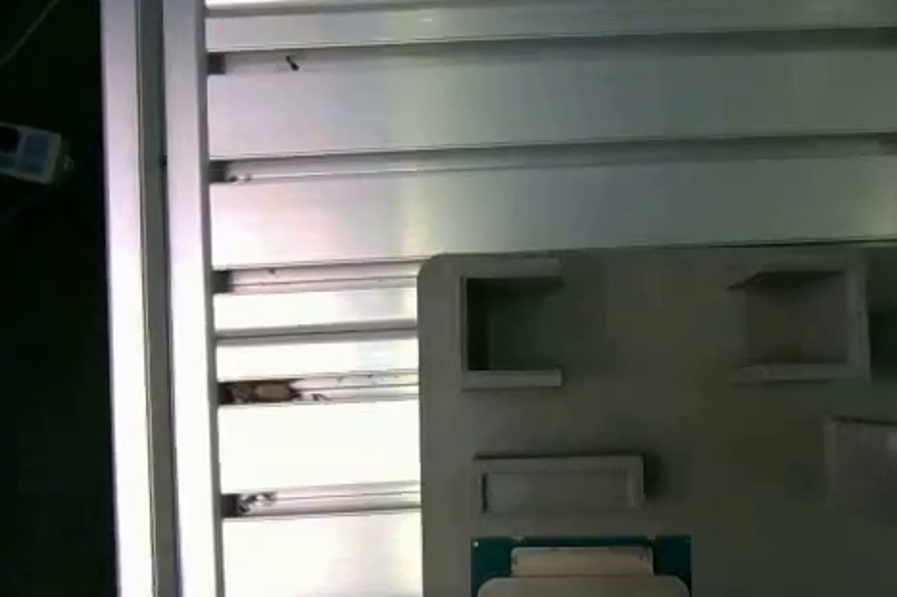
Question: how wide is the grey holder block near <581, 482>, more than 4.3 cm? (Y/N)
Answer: N

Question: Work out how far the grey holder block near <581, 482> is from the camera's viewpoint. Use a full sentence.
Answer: The z-distance from the camera to the grey holder block near <581, 482> is 25 cm.

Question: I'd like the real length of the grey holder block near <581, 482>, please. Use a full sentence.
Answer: Taking its longest dimension, the grey holder block near <581, 482> measures about 6 cm.

